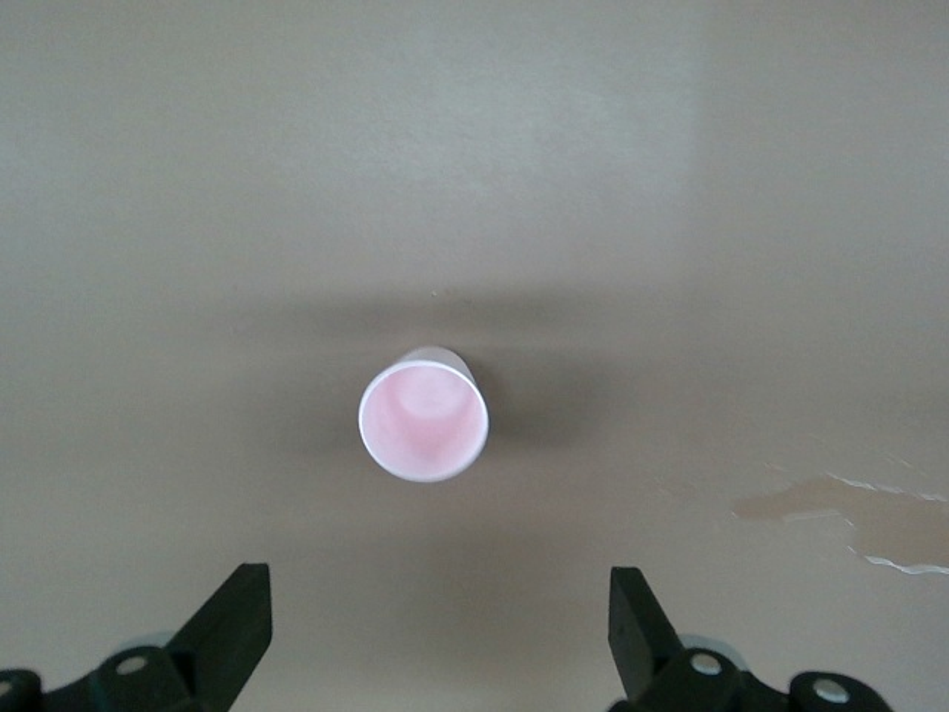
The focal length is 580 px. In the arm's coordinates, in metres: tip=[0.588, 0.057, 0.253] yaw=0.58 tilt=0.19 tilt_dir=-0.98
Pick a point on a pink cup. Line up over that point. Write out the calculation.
Pink cup: pixel (423, 411)
Where the gripper would land: (462, 360)
Gap right in the image ≈ -0.030 m
Gap up in the image ≈ -0.045 m
Image right, in the arm's axes = (cos(yaw), sin(yaw)) = (cos(0.58), sin(0.58)) = (0.836, 0.548)
Image up, in the arm's axes = (-sin(yaw), cos(yaw)) = (-0.548, 0.836)
Move = gap right × image right + gap up × image up = -0.030 × (0.836, 0.548) + (-0.045) × (-0.548, 0.836) = (0.000, -0.054) m
New position = tip + move = (0.588, 0.057) + (0.000, -0.054) = (0.588, 0.003) m
Length of the move = √(0.000² + (-0.054)²) = 0.054 m
Lined up before the move (within 0.02 m)? 0.054 ≥ 0.02, so no
